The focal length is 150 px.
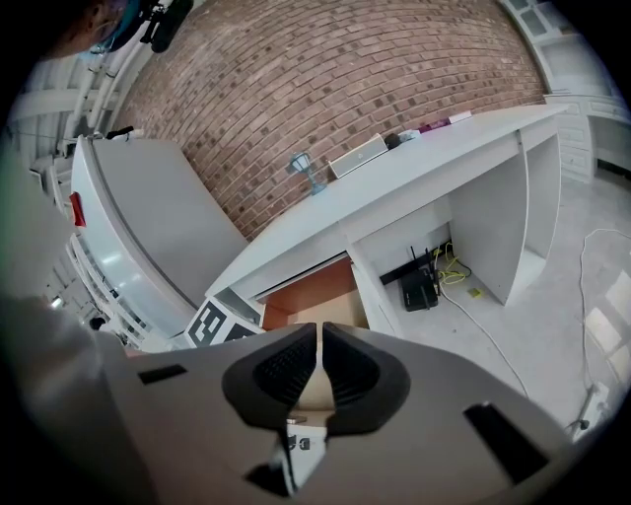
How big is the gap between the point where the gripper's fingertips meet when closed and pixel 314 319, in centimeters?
33.5

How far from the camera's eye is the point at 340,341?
82 mm

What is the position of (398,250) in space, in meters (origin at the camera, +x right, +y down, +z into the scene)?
(0.467, -0.011, 0.812)

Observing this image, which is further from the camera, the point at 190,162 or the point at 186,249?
the point at 190,162

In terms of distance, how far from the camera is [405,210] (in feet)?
0.782

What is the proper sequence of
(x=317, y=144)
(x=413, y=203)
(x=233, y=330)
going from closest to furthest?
(x=233, y=330) → (x=413, y=203) → (x=317, y=144)

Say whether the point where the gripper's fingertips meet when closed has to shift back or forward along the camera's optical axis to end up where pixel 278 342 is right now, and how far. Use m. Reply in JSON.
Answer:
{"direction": "back", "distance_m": 0.033}

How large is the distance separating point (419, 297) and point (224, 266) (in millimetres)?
972

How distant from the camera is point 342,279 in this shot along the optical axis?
0.357 metres

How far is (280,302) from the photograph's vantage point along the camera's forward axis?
407mm

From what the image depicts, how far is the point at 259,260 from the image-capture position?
240 millimetres

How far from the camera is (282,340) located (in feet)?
0.250

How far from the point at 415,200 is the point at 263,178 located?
2.393 ft

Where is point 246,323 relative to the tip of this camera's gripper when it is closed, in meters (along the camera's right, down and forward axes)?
(-0.072, 0.026, 0.040)

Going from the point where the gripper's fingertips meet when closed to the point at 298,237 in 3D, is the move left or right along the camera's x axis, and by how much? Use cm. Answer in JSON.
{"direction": "left", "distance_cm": 2.3}

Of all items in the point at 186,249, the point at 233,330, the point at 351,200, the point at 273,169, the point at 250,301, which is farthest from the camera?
the point at 273,169

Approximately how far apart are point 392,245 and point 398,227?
10.2 cm

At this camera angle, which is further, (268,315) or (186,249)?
(186,249)

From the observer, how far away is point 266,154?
2.138 ft

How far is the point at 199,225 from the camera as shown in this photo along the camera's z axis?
54.7 cm

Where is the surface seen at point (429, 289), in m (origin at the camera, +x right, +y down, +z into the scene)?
(0.598, 0.204, 0.689)

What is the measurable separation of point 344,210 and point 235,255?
2.167 ft

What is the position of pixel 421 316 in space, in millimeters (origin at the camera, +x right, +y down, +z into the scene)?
(529, 332, 647)

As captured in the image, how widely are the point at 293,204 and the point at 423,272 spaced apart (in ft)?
2.836

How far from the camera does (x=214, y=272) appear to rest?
1.711 ft

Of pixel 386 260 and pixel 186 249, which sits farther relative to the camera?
pixel 386 260

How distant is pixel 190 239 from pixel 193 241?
0.55 inches
